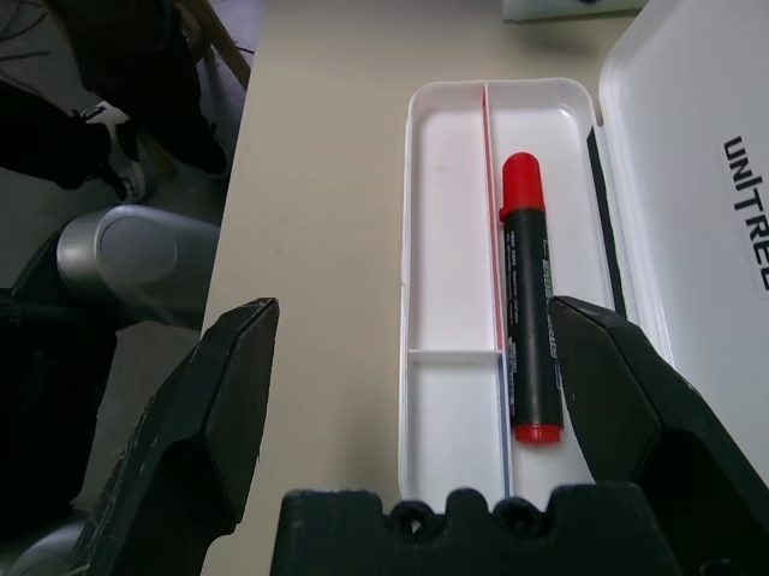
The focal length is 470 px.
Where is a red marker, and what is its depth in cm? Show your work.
Pixel: (535, 377)
Edges: (507, 300), (550, 296)
Size in pixels = √((550 − 507)² + (300 − 296)²) = 43 px
Actual size ≈ 1.6 cm
Distance from the camera = focal length × actual size ÷ size in pixels = 470 × 1.6 ÷ 43 = 17.5 cm
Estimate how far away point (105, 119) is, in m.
1.038
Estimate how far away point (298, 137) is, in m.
0.250
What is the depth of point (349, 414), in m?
0.188
